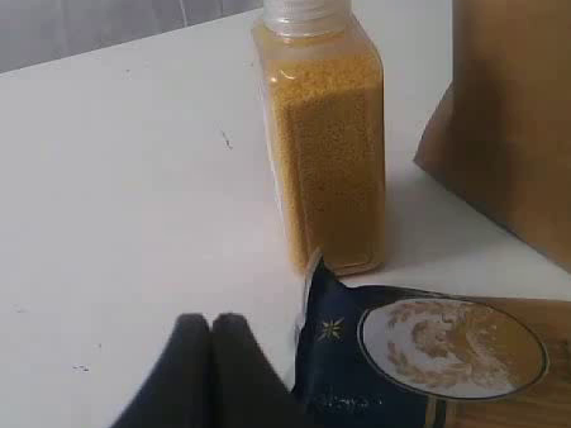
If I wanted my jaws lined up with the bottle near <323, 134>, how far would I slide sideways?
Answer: Something like 0.056 metres right.
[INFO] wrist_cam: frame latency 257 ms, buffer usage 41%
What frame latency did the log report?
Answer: 257 ms
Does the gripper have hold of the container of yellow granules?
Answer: No, the container is standing on the white surface, away from the dark shape at the bottom edge.
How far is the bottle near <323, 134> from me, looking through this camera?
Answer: I'd say 0.292 metres.
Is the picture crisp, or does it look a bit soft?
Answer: A bit soft
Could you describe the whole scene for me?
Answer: A clear, square-sided container filled with yellow-orange granules stands on a white surface. In front of it is a dark blue packet with an oval picture on it, next to something brown and flat, and a larger brown object stands at the right. A dark shape, probably part of the gripper, pokes in at the bottom edge.
